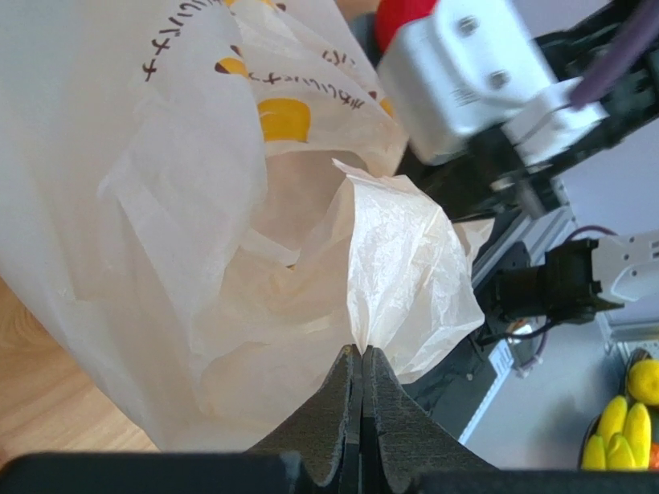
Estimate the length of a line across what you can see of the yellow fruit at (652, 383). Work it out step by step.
Actual size ~ 7.8 cm
Endpoints: (652, 359), (652, 406)
Apparent size = 406 - 359 = 47 px
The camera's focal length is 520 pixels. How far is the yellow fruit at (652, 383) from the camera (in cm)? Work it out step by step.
Distance = focal length * actual size / apparent size = 520 * 7.8 / 47 = 86.3 cm
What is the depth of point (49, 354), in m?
0.302
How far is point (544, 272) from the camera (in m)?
0.603
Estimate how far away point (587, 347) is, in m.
0.844
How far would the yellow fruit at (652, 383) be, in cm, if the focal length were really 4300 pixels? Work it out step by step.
Distance = focal length * actual size / apparent size = 4300 * 7.8 / 47 = 713.6 cm
